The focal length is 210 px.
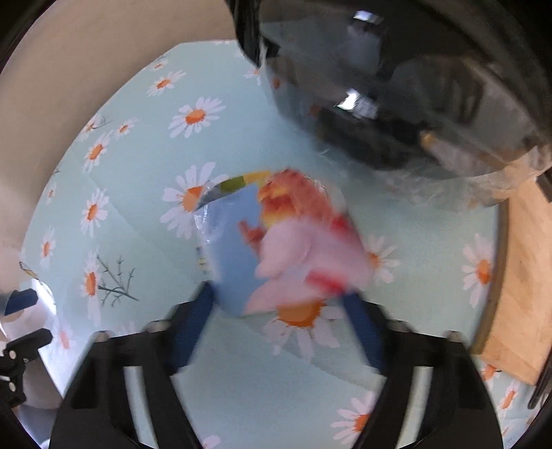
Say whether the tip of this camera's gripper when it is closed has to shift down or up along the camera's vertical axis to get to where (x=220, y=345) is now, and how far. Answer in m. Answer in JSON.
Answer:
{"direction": "down", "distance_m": 0.037}

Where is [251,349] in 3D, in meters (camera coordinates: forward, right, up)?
(0.116, -0.015, -0.074)

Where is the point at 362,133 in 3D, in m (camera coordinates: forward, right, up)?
(0.088, 0.042, 0.046)

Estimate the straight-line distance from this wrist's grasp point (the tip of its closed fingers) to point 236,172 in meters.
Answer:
0.089

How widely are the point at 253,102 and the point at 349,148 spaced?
4.84 inches

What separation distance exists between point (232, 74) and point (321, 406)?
0.329 metres

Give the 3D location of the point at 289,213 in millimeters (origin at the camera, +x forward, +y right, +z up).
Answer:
(93, 7, 7)

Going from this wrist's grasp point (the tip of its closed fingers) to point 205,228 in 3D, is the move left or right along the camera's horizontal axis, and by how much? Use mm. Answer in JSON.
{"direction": "left", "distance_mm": 37}

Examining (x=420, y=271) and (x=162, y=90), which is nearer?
(x=420, y=271)

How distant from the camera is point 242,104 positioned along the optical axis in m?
0.181

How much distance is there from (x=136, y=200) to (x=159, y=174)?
3.1 cm

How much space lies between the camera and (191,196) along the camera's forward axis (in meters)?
0.153

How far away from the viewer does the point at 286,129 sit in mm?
165

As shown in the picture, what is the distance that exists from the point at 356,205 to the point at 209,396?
0.549 feet

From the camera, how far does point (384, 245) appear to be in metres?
0.128

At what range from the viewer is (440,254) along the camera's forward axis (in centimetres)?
12.1

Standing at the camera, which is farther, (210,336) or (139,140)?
(139,140)

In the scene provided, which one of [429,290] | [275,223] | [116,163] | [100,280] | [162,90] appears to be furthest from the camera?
[162,90]

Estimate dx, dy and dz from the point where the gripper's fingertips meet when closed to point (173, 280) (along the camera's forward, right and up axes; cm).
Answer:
(0.5, -7.2, 0.1)

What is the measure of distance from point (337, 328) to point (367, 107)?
0.119 metres

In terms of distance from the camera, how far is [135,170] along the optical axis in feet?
0.559

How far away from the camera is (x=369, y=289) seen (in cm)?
12.1

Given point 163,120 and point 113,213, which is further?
point 163,120

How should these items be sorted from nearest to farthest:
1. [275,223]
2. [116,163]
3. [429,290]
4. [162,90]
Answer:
[275,223] → [429,290] → [116,163] → [162,90]

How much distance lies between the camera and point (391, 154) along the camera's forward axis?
9.0 cm

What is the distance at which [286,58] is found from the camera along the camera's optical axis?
72 mm

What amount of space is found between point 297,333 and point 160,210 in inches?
5.32
